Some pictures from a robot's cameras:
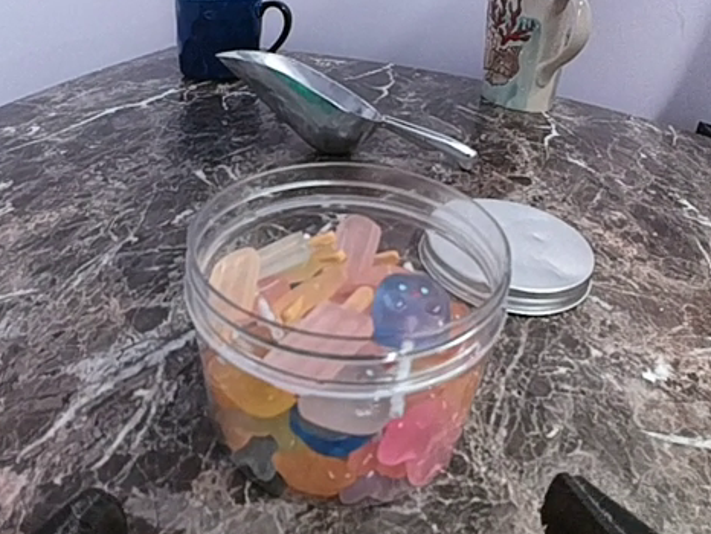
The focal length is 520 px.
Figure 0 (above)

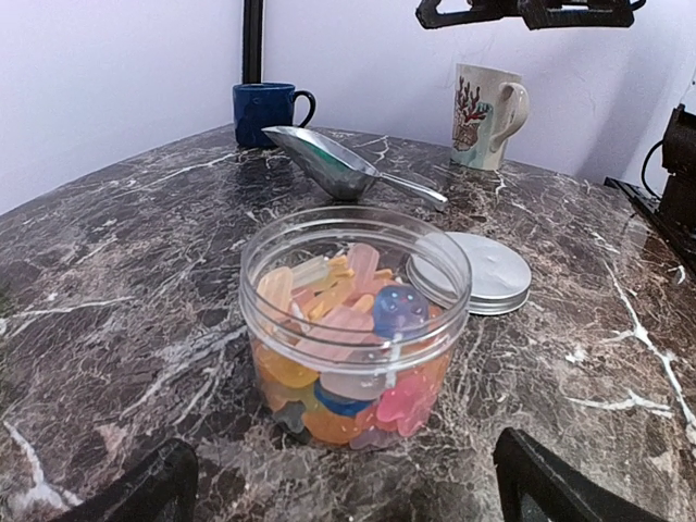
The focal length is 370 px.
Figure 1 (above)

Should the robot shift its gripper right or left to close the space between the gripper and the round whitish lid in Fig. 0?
Right

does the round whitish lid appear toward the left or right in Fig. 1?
Right

